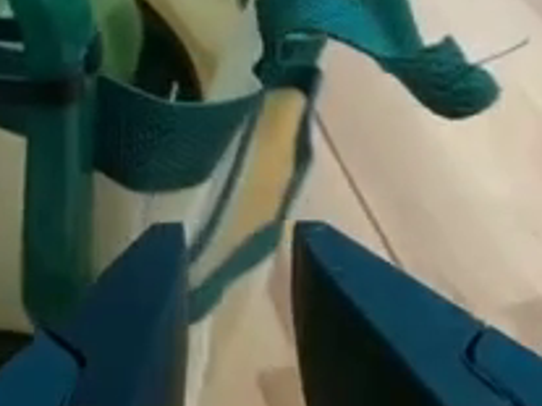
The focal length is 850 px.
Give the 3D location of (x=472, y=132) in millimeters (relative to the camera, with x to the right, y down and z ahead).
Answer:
(78, -28, 344)

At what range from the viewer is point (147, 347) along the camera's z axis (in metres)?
0.072

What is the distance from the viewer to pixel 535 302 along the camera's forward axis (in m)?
0.290

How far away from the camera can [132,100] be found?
0.141m

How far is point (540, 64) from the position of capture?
37.2 cm

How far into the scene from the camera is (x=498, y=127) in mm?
345

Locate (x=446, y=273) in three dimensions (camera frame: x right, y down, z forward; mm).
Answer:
(58, 23, 297)

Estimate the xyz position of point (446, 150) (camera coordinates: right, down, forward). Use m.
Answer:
(0.066, -0.021, 0.338)

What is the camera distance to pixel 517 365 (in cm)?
7.3

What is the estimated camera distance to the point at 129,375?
67mm

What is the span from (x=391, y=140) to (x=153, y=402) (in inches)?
11.03

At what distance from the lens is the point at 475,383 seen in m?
0.069

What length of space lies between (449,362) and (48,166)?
0.086 metres

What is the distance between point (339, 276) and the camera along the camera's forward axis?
0.293 feet
